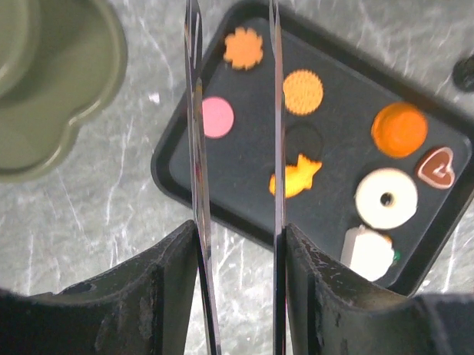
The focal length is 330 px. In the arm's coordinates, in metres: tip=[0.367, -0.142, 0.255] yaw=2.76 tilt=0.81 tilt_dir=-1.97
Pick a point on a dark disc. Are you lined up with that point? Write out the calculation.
Dark disc: pixel (472, 81)
Where the gripper would land, going straight down: (247, 184)
Error right in the image ≈ 0.247 m
Error up in the image ≈ 0.118 m
Image right, in the arm's axes = (cos(yaw), sin(yaw)) = (cos(2.76), sin(2.76)) = (-0.928, 0.372)
Image up, in the arm's axes = (-sin(yaw), cos(yaw)) = (-0.372, -0.928)
Move = error right × image right + error up × image up = 0.247 × (-0.928, 0.372) + 0.118 × (-0.372, -0.928) = (-0.273, -0.018) m
Goal = tip + move = (0.367, -0.142) + (-0.273, -0.018) = (0.094, -0.160) m
Length of the move = √((-0.273)² + (-0.018)²) = 0.274 m
Lined up (within 0.02 m)? 0.274 ≥ 0.02, so no
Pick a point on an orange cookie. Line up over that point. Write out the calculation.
Orange cookie: pixel (243, 42)
Where the gripper would land, going straight down: (247, 184)
Error right in the image ≈ -0.006 m
Error up in the image ≈ 0.157 m
Image right, in the arm's axes = (cos(yaw), sin(yaw)) = (cos(2.76), sin(2.76)) = (-0.928, 0.372)
Image up, in the arm's axes = (-sin(yaw), cos(yaw)) = (-0.372, -0.928)
Move = error right × image right + error up × image up = -0.006 × (-0.928, 0.372) + 0.157 × (-0.372, -0.928) = (-0.053, -0.148) m
Goal = tip + move = (0.367, -0.142) + (-0.053, -0.148) = (0.314, -0.290) m
Length of the move = √((-0.053)² + (-0.148)²) = 0.157 m
Lined up before moving (within 0.02 m)? 0.157 ≥ 0.02, so no
